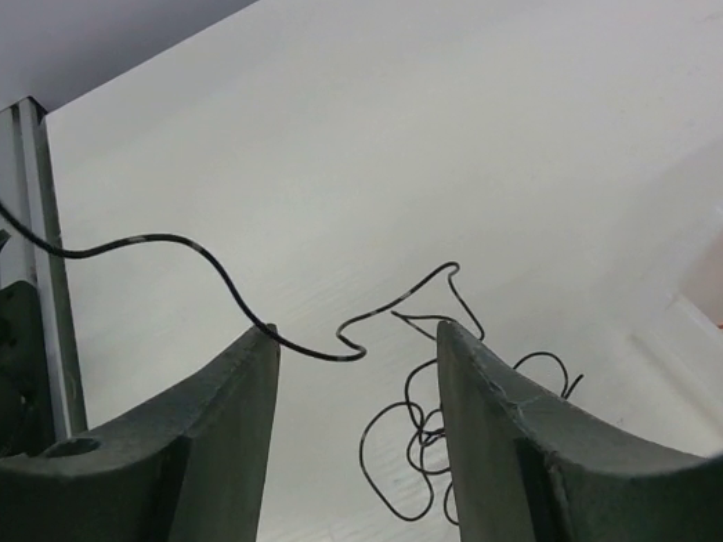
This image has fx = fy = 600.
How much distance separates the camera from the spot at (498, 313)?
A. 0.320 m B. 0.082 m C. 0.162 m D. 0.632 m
A
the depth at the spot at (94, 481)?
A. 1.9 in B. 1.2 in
A
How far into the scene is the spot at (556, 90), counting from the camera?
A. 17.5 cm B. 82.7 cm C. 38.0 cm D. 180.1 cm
C
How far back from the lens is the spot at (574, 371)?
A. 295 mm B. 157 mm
A
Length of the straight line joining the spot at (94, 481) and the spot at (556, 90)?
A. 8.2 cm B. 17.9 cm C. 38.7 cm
C
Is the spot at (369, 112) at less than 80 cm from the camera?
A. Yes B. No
A
